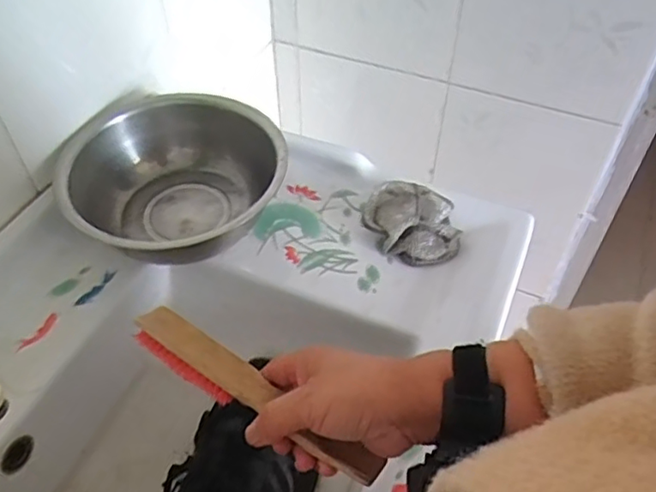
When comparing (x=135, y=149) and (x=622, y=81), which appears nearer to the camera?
(x=135, y=149)

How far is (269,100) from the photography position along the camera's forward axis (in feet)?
3.448

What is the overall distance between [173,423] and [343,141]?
611mm

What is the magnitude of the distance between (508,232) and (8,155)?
1.599 feet

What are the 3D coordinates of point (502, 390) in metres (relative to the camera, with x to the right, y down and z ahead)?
(0.101, 0.083, 0.347)

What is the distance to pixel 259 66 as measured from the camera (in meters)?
1.008

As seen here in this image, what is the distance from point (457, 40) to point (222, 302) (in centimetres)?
47.6

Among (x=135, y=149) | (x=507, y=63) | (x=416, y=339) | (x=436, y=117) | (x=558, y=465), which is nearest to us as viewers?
(x=558, y=465)

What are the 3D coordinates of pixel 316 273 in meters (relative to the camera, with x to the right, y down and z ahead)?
(-0.011, 0.027, 0.590)

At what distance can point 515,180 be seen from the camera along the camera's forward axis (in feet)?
3.285

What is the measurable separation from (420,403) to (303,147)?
0.372 metres

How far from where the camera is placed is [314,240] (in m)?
0.620

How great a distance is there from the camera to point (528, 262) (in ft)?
3.749

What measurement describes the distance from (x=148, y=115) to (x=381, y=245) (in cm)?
27.3

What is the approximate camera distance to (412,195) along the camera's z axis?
2.024 ft

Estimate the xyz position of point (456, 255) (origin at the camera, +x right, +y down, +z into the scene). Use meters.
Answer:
(0.130, 0.009, 0.607)

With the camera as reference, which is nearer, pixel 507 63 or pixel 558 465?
pixel 558 465

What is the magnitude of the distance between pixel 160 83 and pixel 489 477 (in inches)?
40.35

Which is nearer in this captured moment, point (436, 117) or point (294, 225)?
point (294, 225)

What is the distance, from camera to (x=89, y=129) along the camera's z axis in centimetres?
59.8

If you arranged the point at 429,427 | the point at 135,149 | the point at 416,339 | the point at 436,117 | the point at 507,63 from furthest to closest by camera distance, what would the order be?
the point at 436,117
the point at 507,63
the point at 135,149
the point at 416,339
the point at 429,427

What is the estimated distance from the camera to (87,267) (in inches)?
23.60

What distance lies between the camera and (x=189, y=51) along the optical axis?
1.033 m
